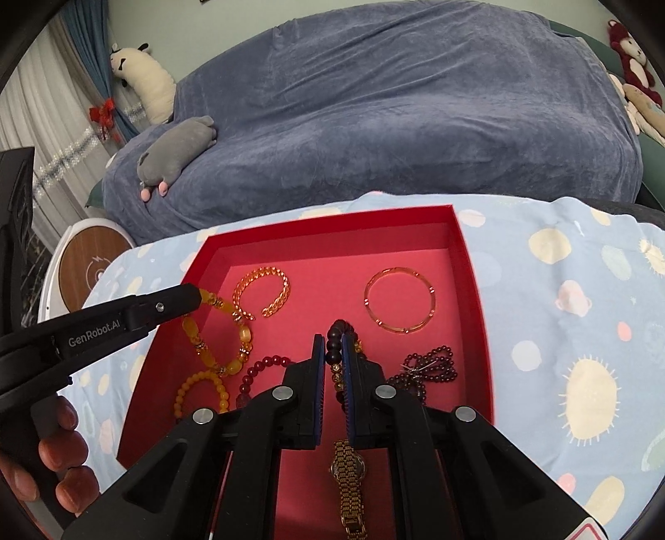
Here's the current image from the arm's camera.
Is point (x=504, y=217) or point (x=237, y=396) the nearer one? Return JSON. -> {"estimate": "point (x=237, y=396)"}
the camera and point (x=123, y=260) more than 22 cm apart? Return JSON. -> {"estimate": true}
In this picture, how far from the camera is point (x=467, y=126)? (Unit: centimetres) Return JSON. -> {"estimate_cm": 52.2}
